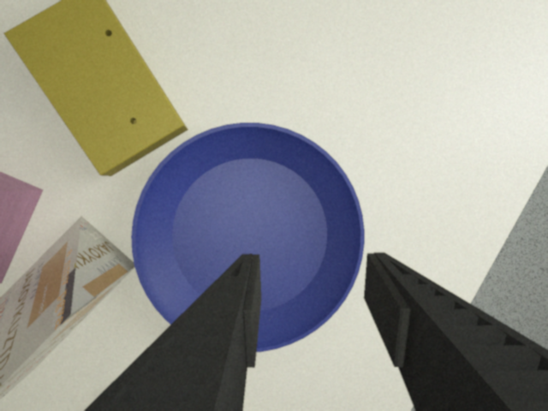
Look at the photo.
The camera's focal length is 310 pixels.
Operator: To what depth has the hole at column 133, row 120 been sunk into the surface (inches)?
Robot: 0.2
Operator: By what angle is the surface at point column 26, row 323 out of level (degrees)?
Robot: 59
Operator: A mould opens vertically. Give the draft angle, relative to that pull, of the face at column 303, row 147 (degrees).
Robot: 44
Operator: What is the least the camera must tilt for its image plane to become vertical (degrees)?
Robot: 83
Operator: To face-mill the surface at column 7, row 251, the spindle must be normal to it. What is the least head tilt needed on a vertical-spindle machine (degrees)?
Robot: 90
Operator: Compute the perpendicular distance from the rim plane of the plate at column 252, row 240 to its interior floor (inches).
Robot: 0.6
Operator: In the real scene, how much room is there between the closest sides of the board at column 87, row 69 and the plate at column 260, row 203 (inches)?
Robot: 0.4
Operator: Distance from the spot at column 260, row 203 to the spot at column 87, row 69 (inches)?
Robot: 5.3
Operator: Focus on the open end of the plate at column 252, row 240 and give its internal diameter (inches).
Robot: 5.8
